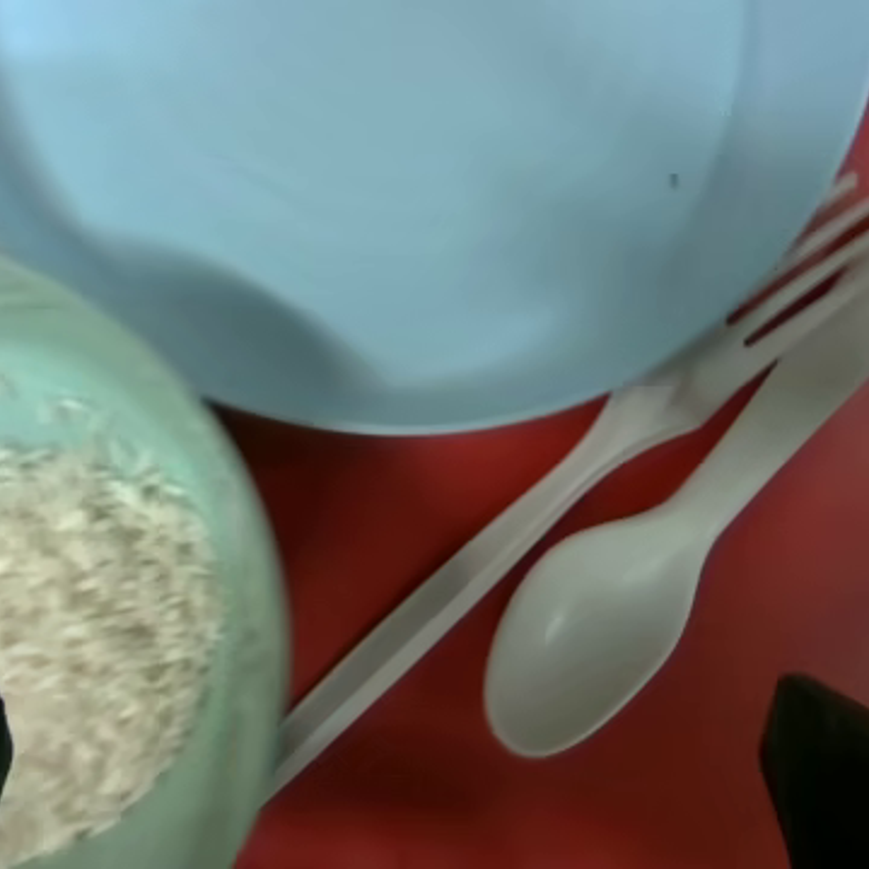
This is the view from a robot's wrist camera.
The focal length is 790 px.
[request] Moving forward 2 centimetres along where it's aimed, does the hand stay short of the spoon seen at (592, 626)? (Y/N)
[reply] Y
[request] How far must the jaws travel forward to reach the level of the plate seen at (416, 206)?
[reply] 8.8 centimetres
[request] What would it take, sideways and vertically, for the arm to point at the plate seen at (416, 206)?
[reply] 0.5 centimetres right, then 4.5 centimetres up
[request] Is the pointing axis of your fingers within 4 centimetres of the spoon seen at (592, 626)? (Y/N)
[reply] N
